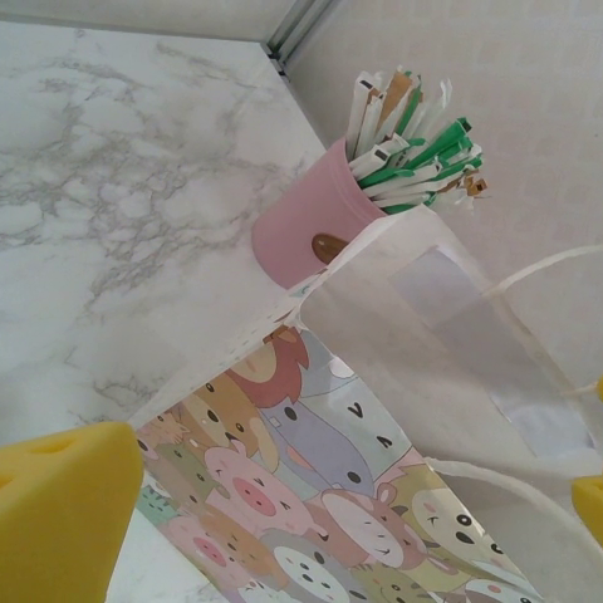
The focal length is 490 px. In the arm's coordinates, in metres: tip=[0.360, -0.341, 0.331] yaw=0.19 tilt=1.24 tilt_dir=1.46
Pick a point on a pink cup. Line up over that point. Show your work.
Pink cup: at (324, 204)
Going straight down, the gripper lands at: (32, 575)
Error right in the picture: about 0.104 m
Error up in the picture: about 0.294 m
Picture right, in the arm's axes = (cos(yaw), sin(yaw)) = (cos(0.19), sin(0.19)) = (0.982, 0.189)
Picture up, in the arm's axes = (-sin(yaw), cos(yaw)) = (-0.189, 0.982)
Move = error right * picture right + error up * picture up = 0.104 * (0.982, 0.189) + 0.294 * (-0.189, 0.982) = (0.047, 0.308) m
New position = tip + move = (0.360, -0.341) + (0.047, 0.308) = (0.407, -0.033) m
Distance to move = sqrt(0.047^2 + 0.308^2) = 0.312 m
Lined up before moving (within 0.02 m)? 0.312 >= 0.02, so no
